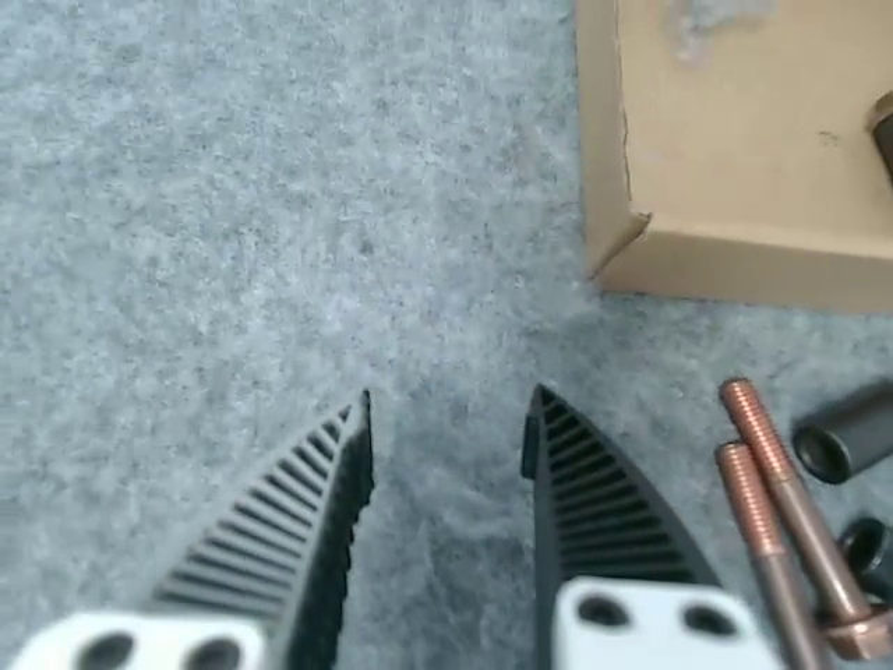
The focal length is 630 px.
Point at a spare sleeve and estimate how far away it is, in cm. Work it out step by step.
Position in the image: (844, 437)
Endpoints: (835, 402), (867, 467)
Apparent size = sqrt((867 - 835)**2 + (467 - 402)**2) = 72 px
Actual size ~ 2.1 cm
Distance from the camera = focal length * actual size / apparent size = 630 * 2.1 / 72 = 18.4 cm
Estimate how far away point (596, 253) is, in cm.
17.9
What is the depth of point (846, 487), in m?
0.175
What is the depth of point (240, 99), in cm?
20.2
